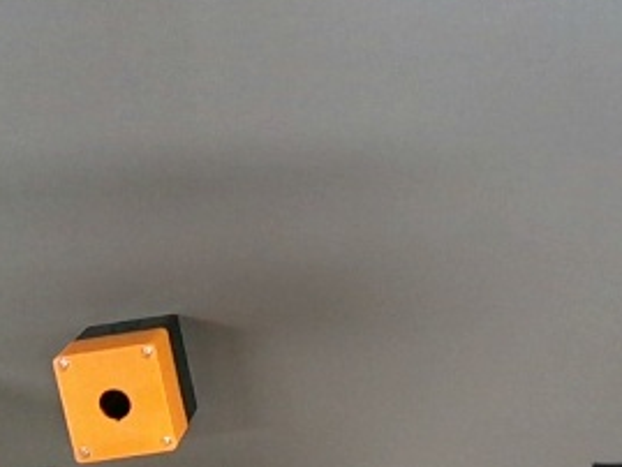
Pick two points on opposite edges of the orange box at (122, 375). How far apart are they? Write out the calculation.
True size ≈ 9.2 cm
Edge pixels: (112, 325), (139, 454)
Size in pixels = √((139 - 112)² + (454 - 325)²) = 132 px
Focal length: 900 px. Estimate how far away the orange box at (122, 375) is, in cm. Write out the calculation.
Distance = focal length × true size / size in pixels = 900 × 9.2 / 132 = 62.7 cm
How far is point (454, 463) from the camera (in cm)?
67.7
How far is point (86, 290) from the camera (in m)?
0.663
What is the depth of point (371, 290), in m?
0.657
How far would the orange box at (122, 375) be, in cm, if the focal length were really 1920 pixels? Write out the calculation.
Distance = focal length × true size / size in pixels = 1920 × 9.2 / 132 = 133.8 cm
